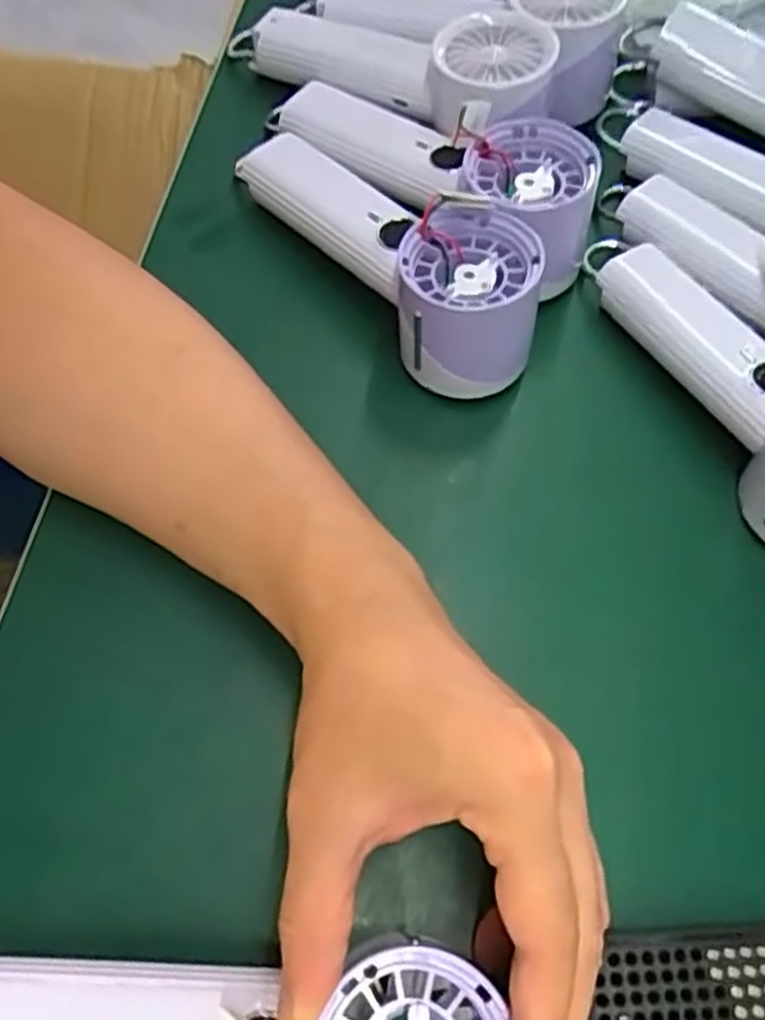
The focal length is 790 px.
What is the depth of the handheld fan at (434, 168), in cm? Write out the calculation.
Edge pixels: (291, 95), (576, 277)
Physical size ≈ 17.3 cm
Size in the image = √((576 - 291)² + (277 - 95)²) = 338 px
Depth = focal length · physical size / size in the image = 790 · 17.3 / 338 = 40.4 cm
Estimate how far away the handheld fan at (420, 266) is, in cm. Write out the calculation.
Edge pixels: (281, 134), (506, 389)
Physical size ≈ 16.4 cm
Size in the image = √((506 - 281)² + (389 - 134)²) = 340 px
Depth = focal length · physical size / size in the image = 790 · 16.4 / 340 = 38.1 cm
